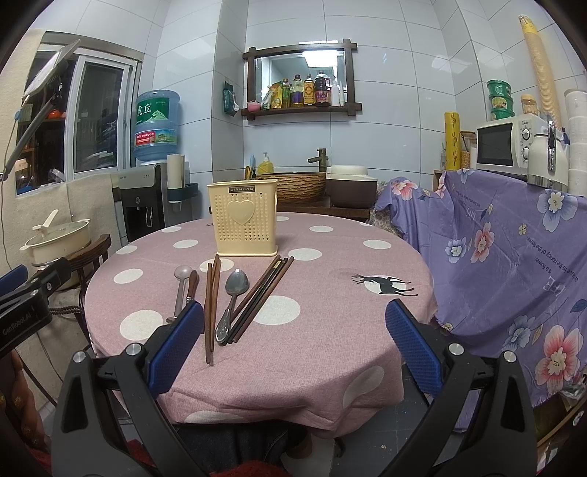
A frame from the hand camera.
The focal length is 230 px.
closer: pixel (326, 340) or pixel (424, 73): pixel (326, 340)
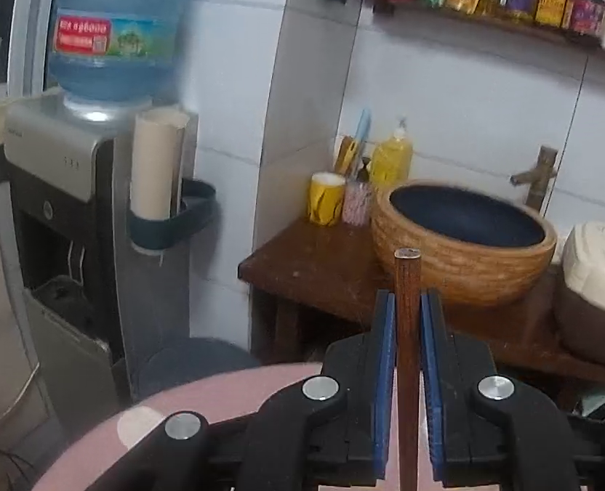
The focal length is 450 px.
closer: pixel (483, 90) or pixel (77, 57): pixel (77, 57)
